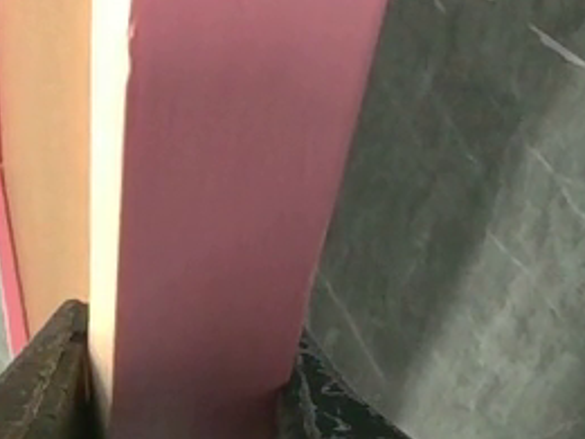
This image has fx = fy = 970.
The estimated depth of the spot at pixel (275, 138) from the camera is 8 centimetres.
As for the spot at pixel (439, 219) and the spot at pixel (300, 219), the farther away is the spot at pixel (439, 219).
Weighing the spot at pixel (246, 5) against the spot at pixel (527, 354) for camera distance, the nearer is the spot at pixel (246, 5).
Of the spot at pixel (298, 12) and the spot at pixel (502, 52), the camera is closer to the spot at pixel (298, 12).
